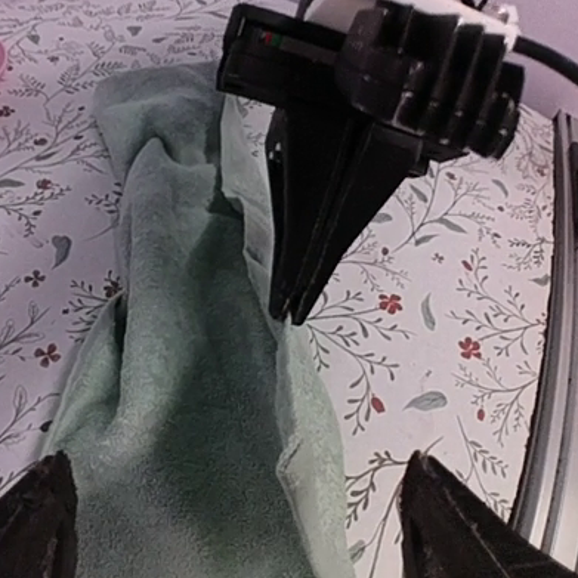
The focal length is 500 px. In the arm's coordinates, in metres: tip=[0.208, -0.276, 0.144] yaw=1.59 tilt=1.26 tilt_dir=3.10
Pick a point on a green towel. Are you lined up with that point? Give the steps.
Green towel: at (194, 427)
Going straight down, the gripper lands at: (184, 568)
Error right in the picture ≈ 0.000 m
Error up in the picture ≈ 0.068 m
Picture right, in the arm's axes = (cos(yaw), sin(yaw)) = (cos(1.59), sin(1.59)) = (-0.019, 1.000)
Picture up, in the arm's axes = (-sin(yaw), cos(yaw)) = (-1.000, -0.019)
Move = error right × picture right + error up × picture up = 0.000 × (-0.019, 1.000) + 0.068 × (-1.000, -0.019) = (-0.068, -0.001) m
Goal = tip + move = (0.208, -0.276) + (-0.068, -0.001) = (0.140, -0.277) m
Length of the move = √((-0.068)² + (-0.001)²) = 0.068 m
Lined up (within 0.02 m)? 0.068 ≥ 0.02, so no
